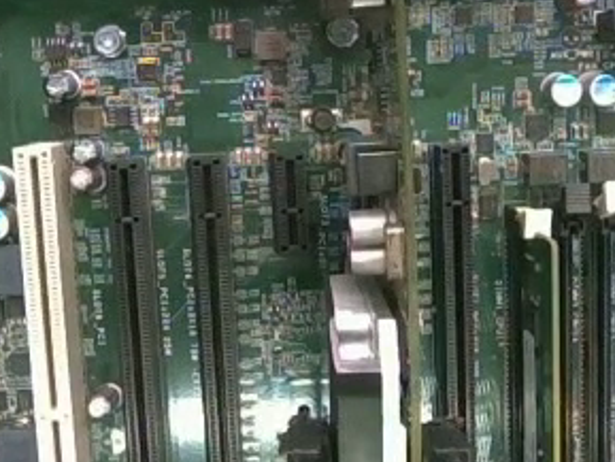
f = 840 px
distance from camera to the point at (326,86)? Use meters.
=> 0.215 m.
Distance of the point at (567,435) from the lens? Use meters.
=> That's 0.229 m.
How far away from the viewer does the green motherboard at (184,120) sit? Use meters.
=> Maybe 0.215 m.
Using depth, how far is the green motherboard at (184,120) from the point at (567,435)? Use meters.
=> Just about 0.133 m.
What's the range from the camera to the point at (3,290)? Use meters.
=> Roughly 0.217 m.
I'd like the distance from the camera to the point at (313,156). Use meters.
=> Roughly 0.217 m.
